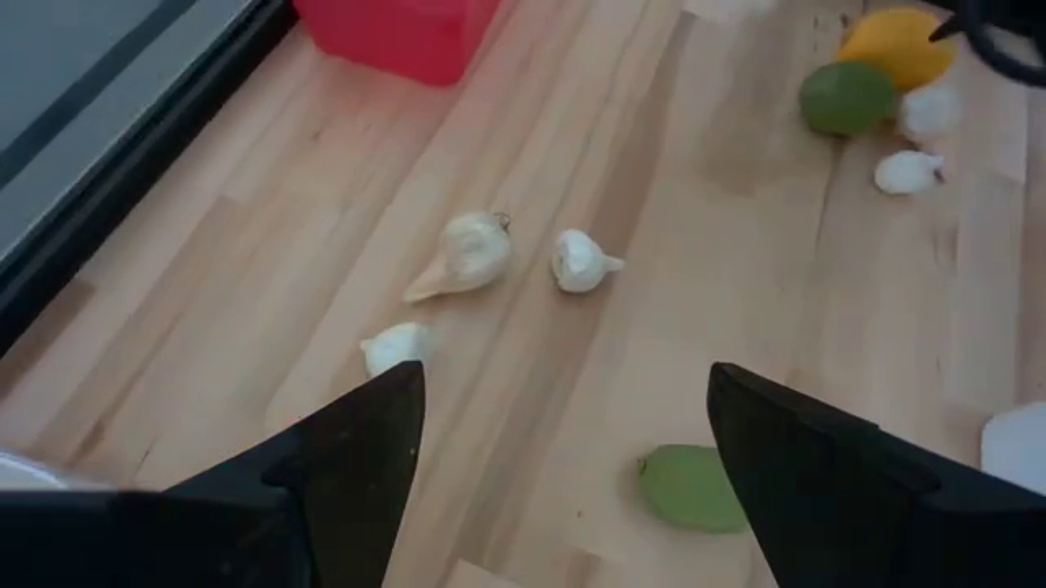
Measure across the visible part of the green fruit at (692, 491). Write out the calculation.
Physical span ≈ 3.7 cm
Edge pixels: (692, 445), (692, 530)
Span in pixels = 530 - 445 = 85 px
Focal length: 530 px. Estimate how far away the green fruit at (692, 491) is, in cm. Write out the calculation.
Distance from the camera = focal length × physical span / span in pixels = 530 × 3.7 / 85 = 23.1 cm
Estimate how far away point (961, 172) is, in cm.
37.6
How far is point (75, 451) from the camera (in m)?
0.252
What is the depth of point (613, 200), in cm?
33.8
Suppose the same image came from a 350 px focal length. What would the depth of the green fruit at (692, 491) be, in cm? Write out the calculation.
Distance from the camera = focal length × physical span / span in pixels = 350 × 3.7 / 85 = 15.2 cm
